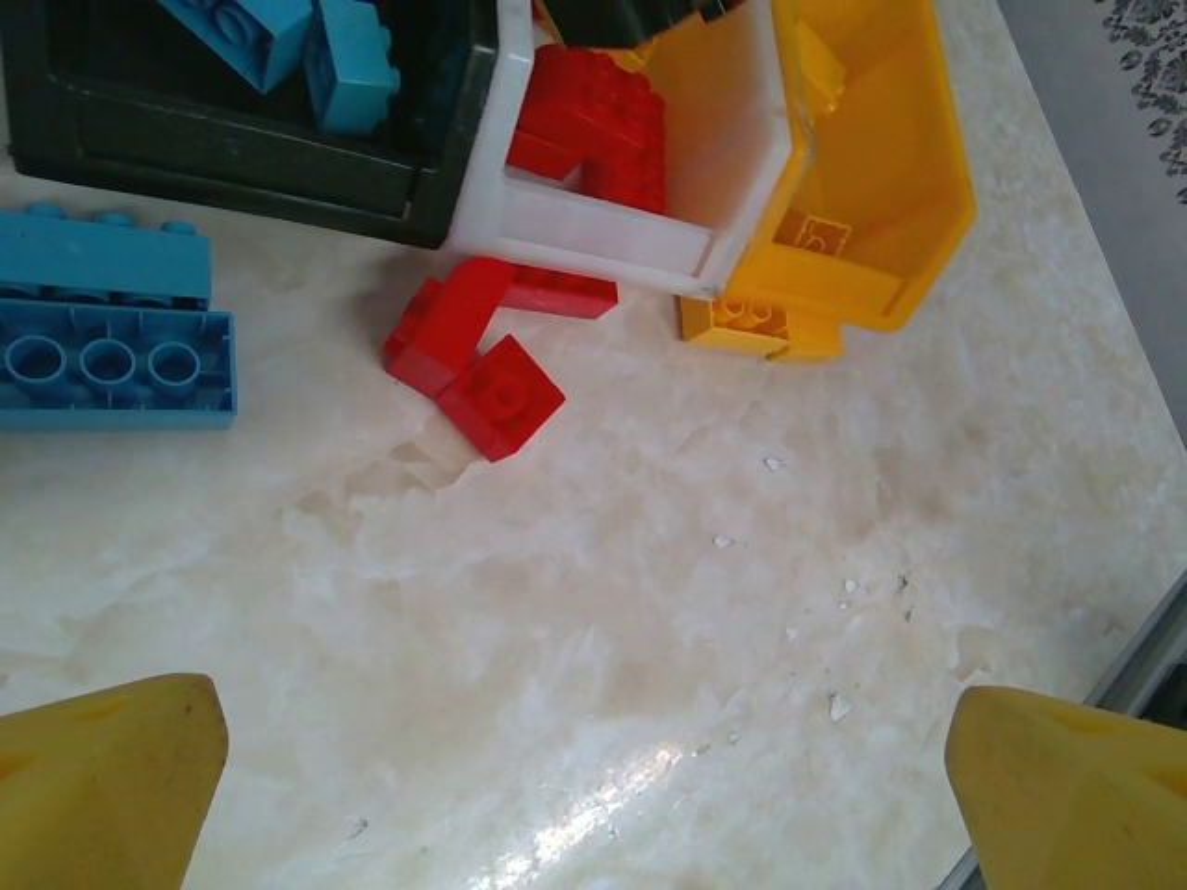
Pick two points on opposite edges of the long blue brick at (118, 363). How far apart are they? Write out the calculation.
Real span ≈ 3.3 cm
Endpoints: (118, 306), (118, 427)
Span in the image = 427 − 306 = 121 px
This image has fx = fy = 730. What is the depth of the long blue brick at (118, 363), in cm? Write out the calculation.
Distance from the camera = focal length × real span / span in the image = 730 × 3.3 / 121 = 19.9 cm
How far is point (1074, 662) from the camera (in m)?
0.44
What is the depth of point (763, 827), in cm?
29.9
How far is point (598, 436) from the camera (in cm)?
30.0
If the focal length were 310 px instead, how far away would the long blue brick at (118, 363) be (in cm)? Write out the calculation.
Distance from the camera = focal length × real span / span in the image = 310 × 3.3 / 121 = 8.5 cm
